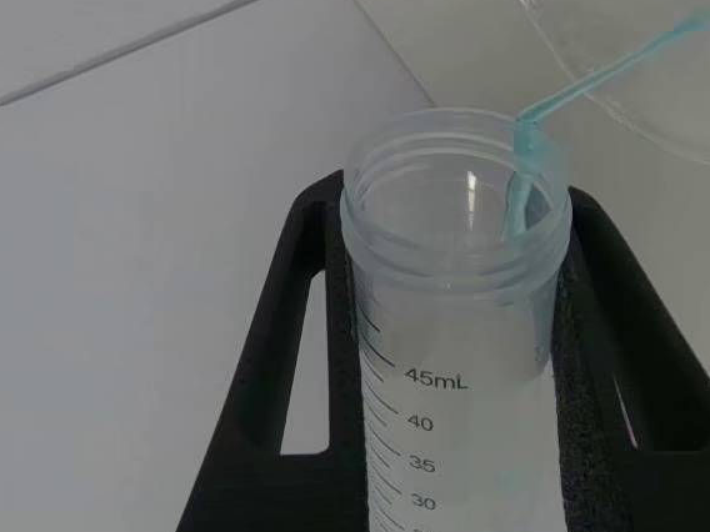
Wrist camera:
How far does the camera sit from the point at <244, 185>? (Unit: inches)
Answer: 15.0
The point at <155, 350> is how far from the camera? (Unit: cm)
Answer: 34.9
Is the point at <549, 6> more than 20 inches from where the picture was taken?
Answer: no
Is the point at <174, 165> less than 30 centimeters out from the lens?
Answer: no
